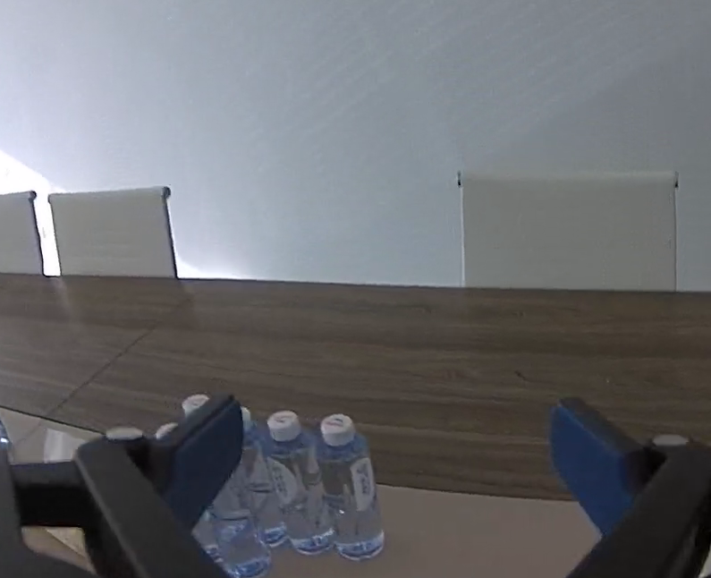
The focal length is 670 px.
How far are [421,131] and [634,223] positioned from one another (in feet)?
4.513

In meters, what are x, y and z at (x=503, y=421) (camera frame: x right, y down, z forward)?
(0.186, 0.170, 0.821)

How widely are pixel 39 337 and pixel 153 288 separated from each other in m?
0.277

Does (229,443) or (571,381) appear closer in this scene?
(229,443)

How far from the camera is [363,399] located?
91.2cm

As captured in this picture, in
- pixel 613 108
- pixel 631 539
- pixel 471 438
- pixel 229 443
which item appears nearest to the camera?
pixel 631 539

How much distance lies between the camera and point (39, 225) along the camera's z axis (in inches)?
67.75

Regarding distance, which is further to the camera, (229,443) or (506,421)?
(506,421)

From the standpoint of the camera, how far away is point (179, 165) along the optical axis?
2750 mm

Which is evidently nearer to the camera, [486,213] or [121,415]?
[121,415]

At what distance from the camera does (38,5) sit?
8.813 ft

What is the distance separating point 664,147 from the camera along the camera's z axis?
6.851ft

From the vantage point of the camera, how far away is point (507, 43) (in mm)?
2133

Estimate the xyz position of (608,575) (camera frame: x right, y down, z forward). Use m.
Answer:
(0.027, 0.032, 0.065)

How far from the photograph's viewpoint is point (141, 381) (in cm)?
104.1

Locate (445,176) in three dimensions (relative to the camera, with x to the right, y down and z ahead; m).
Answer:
(0.327, -0.407, 2.390)

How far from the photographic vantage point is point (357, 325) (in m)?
1.114

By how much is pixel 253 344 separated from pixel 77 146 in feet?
7.407

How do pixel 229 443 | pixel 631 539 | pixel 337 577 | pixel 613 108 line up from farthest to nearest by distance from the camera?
pixel 613 108, pixel 337 577, pixel 229 443, pixel 631 539

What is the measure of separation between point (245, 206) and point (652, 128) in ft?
5.303

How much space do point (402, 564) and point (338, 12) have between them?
82.25 inches

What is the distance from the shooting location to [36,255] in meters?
1.686

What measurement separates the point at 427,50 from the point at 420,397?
1667 mm
